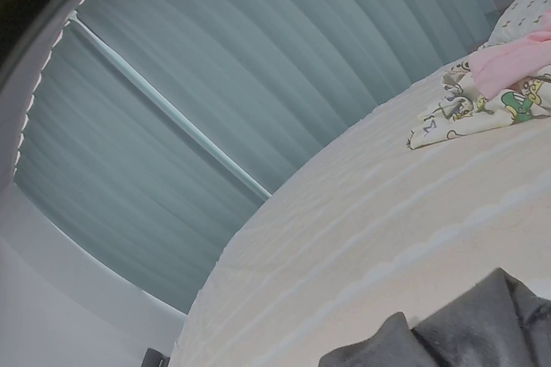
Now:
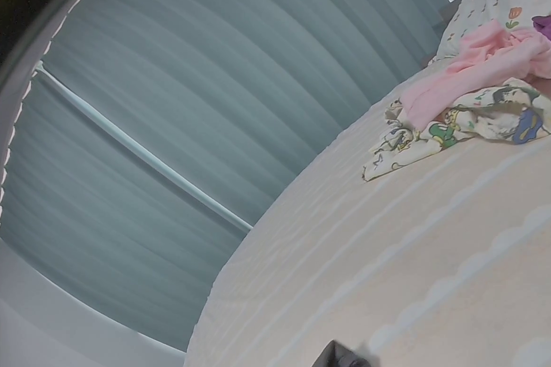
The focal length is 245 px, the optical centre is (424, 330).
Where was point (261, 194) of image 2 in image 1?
[285, 162]
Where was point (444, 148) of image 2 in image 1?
[516, 122]
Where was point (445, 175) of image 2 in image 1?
[524, 150]
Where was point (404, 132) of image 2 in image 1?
[463, 101]
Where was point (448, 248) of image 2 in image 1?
[541, 239]
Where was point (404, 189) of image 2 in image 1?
[465, 159]
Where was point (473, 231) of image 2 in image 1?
out of view
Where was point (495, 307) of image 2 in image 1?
out of view
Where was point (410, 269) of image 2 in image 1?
[482, 257]
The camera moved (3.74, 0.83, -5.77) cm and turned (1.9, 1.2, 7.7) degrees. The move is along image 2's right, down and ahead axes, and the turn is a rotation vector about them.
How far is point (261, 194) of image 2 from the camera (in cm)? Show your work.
Same point in image 1: (285, 162)
Lens distortion: too large to triangulate
Estimated depth ≈ 120.5 cm
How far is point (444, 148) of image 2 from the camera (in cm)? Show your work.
Same point in image 1: (516, 122)
Lens distortion: too large to triangulate
Estimated depth ≈ 26.4 cm
